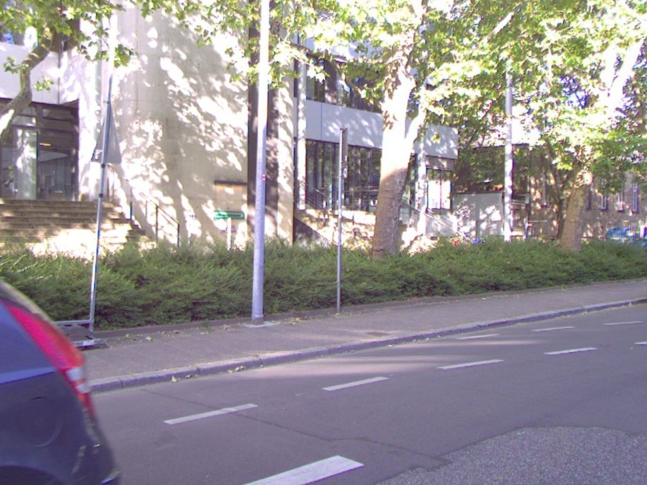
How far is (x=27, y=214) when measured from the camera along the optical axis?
15.6 m

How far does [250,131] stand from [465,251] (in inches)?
304

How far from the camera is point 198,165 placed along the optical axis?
19.5m

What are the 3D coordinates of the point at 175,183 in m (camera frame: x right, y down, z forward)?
(-4.33, -1.68, 18.96)

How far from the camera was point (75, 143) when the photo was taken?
2186 cm

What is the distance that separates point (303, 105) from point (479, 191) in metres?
21.8

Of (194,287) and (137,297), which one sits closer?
(137,297)

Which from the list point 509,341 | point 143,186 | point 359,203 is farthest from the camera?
point 359,203

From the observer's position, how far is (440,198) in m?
38.1

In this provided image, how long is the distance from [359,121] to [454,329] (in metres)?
22.1

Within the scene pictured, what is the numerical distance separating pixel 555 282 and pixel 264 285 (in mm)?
9858

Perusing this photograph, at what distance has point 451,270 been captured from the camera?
52.7 ft

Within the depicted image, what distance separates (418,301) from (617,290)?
714 centimetres

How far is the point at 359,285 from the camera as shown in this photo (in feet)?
41.9

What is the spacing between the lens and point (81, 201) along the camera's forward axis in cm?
1760

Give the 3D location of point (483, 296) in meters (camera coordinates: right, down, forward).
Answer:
(3.51, 1.16, 15.38)

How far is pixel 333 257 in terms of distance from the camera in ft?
45.1

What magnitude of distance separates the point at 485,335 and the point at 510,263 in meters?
7.45

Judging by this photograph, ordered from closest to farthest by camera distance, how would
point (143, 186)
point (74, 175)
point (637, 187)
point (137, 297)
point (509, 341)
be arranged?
point (137, 297) → point (509, 341) → point (143, 186) → point (74, 175) → point (637, 187)

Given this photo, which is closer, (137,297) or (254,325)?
(137,297)

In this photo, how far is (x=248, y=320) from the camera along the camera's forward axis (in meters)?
10.5

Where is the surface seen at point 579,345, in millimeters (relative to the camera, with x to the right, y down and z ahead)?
(3516, 1368, 9729)

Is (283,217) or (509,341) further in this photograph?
(283,217)
